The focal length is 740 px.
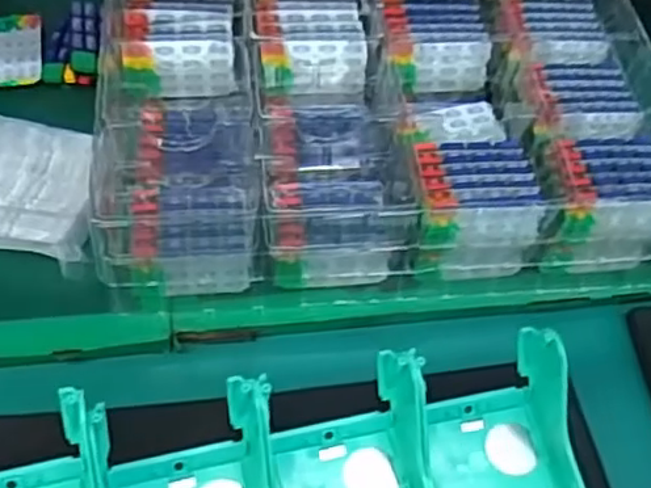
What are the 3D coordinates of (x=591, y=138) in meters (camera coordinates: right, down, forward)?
(0.158, -0.063, 0.442)

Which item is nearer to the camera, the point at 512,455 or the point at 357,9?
the point at 512,455

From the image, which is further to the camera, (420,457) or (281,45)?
(281,45)

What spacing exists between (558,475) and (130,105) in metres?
0.320

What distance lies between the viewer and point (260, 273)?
0.432 metres

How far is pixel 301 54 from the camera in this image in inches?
18.12

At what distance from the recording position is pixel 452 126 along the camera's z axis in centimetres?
46.3

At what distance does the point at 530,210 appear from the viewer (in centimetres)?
40.7

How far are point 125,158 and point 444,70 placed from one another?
0.209 m

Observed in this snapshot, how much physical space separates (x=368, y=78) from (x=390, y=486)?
24.3 centimetres

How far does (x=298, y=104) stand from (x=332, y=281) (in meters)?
0.117

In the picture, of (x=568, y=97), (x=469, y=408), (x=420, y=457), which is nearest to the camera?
(x=420, y=457)

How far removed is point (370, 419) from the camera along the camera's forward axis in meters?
0.393

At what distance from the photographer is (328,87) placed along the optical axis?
46.8 cm

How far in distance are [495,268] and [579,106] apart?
0.363 ft

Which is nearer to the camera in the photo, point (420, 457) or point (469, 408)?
point (420, 457)

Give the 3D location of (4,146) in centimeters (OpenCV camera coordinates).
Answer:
(-18.7, -5.7, 43.4)

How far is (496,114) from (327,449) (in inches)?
9.27

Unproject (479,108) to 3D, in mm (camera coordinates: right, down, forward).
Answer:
(99, -87, 476)

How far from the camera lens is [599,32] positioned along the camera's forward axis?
1.606ft

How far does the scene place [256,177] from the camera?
438 mm

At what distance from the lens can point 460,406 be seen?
15.94 inches

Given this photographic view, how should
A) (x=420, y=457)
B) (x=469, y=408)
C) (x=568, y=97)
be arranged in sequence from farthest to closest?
(x=568, y=97) > (x=469, y=408) > (x=420, y=457)
